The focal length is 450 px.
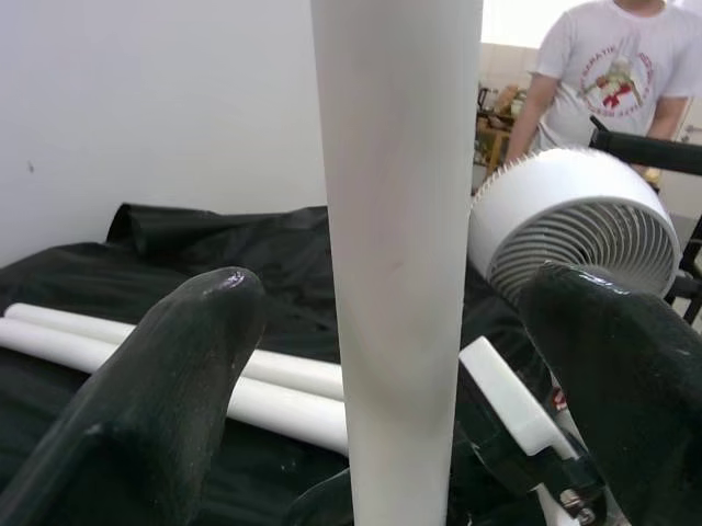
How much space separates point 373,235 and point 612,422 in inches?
2.07

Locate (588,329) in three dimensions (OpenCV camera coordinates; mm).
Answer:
(41, 12, 79)

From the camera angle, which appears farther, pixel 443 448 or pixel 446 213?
pixel 443 448

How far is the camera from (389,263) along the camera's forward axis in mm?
90

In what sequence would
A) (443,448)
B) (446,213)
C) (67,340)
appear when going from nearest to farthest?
(446,213)
(443,448)
(67,340)

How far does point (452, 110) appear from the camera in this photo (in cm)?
7.9

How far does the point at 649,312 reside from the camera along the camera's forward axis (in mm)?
70

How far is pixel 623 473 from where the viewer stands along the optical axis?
72 mm

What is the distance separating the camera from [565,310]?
0.276ft

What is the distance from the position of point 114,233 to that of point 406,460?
0.720 meters

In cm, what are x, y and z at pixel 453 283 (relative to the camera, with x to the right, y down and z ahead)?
(2.1, 0.5, 9.4)

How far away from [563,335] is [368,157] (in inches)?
2.01

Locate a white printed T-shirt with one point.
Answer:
(621,76)

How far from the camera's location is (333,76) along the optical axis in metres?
0.078

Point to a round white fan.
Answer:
(580, 229)

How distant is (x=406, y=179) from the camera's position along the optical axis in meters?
0.082

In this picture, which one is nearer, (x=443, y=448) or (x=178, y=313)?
(x=178, y=313)

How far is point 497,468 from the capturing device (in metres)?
0.135

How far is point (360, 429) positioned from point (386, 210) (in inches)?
2.36
